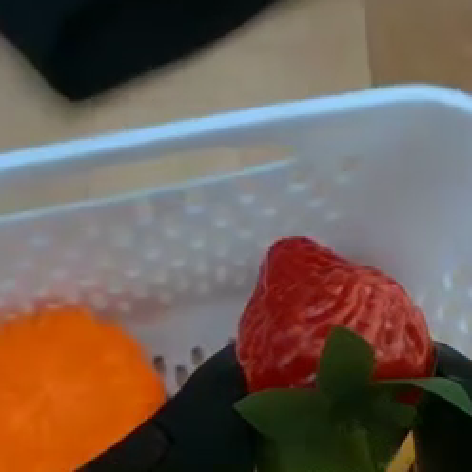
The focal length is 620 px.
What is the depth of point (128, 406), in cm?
13.8
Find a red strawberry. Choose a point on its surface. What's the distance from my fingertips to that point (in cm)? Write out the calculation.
Where the fingertips would meet: at (336, 372), depth ≈ 11.0 cm
Red strawberry: at (328, 313), depth ≈ 8.5 cm
Ahead = object depth - fingertip depth = 8.5 - 11.0 = -2.5 cm
Right of the fingertips ≈ -0.3 cm
Down from the fingertips ≈ -1.2 cm
Distance = sqrt(ahead^2 + right^2 + down^2) = sqrt((-2.5)^2 + (-0.3)^2 + (-1.2)^2) = 2.8 cm
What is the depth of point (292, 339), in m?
0.085
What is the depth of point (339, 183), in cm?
13.5
